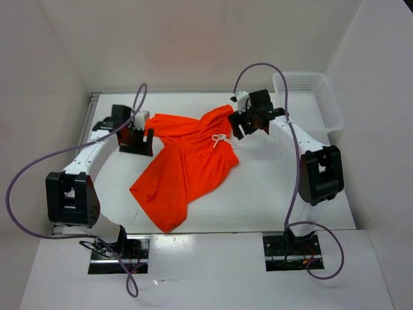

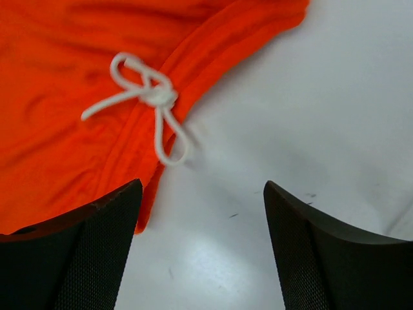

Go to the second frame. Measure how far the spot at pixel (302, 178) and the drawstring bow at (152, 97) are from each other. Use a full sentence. The segment joining the spot at pixel (302, 178) and the drawstring bow at (152, 97) has a length of 17.6 centimetres.
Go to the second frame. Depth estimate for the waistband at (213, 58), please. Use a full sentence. The waistband at (213, 58) lies at roughly 23.0 centimetres from the camera.
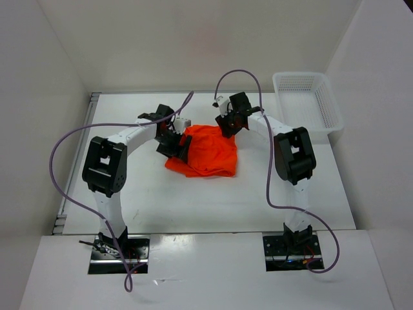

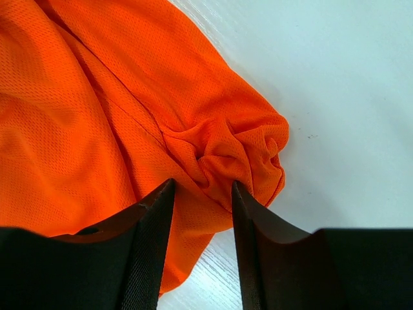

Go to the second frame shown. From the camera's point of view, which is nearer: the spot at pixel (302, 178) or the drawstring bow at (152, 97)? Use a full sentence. Of the spot at pixel (302, 178) and the drawstring bow at (152, 97), the camera is closer to the drawstring bow at (152, 97).
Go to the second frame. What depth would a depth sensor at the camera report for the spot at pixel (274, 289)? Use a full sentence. The camera is separated from the spot at pixel (274, 289) by 29.0 centimetres.
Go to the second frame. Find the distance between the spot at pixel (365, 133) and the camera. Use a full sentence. The distance between the camera and the spot at pixel (365, 133) comes out to 26.6 centimetres.
